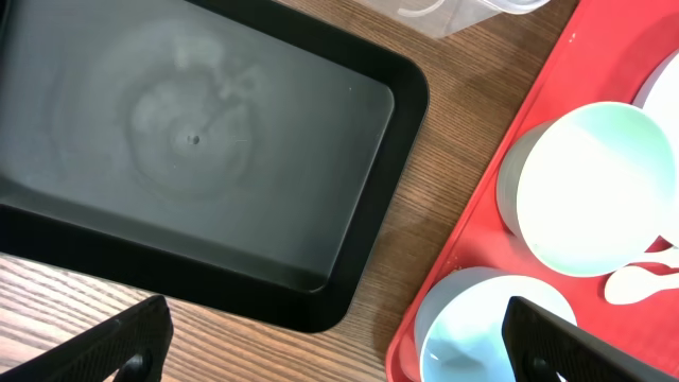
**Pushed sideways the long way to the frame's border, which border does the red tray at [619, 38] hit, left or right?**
left

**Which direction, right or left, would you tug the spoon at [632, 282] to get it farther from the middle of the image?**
right

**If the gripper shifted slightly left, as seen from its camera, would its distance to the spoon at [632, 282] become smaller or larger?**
larger

